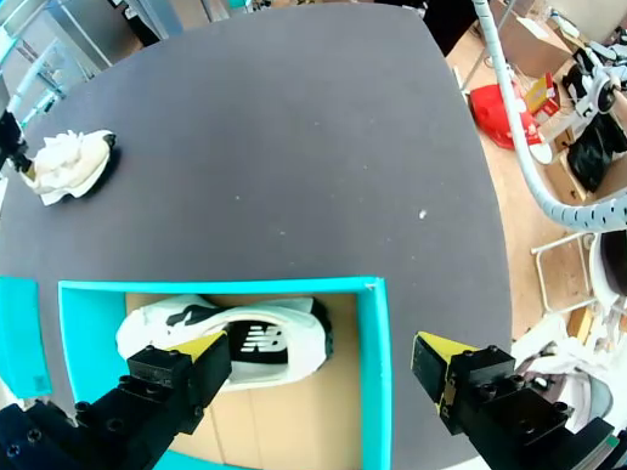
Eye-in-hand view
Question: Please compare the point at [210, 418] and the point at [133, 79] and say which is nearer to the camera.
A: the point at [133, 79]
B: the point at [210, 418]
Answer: B: the point at [210, 418]

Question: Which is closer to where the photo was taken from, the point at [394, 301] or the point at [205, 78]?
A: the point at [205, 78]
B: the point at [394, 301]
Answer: B: the point at [394, 301]

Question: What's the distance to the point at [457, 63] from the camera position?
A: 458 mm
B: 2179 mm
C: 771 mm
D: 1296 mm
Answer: D: 1296 mm

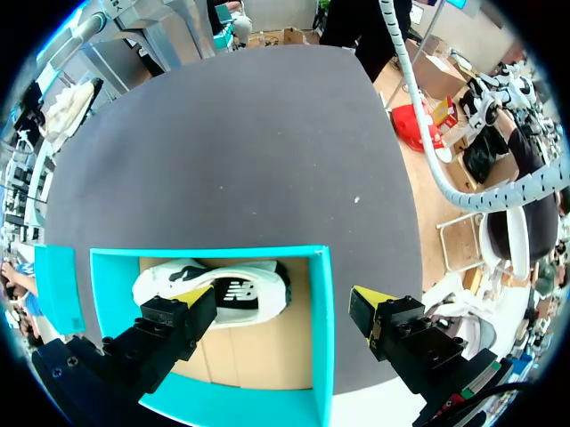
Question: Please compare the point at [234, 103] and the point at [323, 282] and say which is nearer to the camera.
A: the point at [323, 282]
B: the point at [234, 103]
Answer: A: the point at [323, 282]

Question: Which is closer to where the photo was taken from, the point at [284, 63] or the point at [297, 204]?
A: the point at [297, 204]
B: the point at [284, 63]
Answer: A: the point at [297, 204]

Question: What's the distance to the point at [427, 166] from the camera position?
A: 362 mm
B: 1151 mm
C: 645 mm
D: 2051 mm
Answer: B: 1151 mm

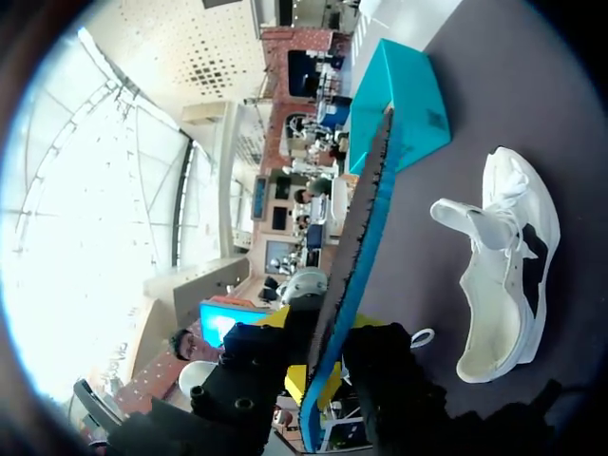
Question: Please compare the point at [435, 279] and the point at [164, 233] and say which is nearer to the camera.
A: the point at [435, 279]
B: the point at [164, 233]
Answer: A: the point at [435, 279]

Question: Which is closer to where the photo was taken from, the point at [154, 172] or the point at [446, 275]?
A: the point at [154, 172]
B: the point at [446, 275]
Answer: B: the point at [446, 275]

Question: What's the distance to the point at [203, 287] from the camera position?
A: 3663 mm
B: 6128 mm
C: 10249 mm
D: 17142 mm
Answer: B: 6128 mm

